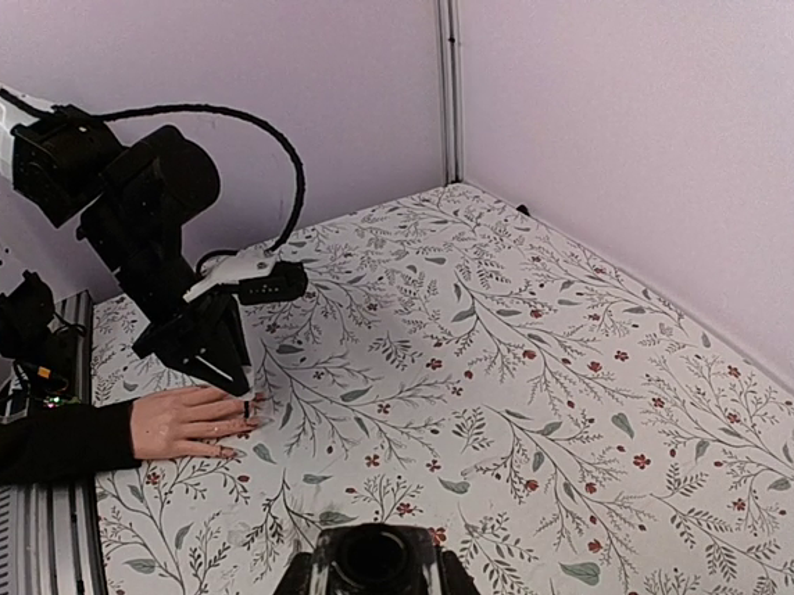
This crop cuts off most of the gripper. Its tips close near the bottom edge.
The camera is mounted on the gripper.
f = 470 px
the floral table cover near <476, 384> left/right of gripper:
Right
the floral table cover near <476, 384> approach depth from the fingertips:
339 mm
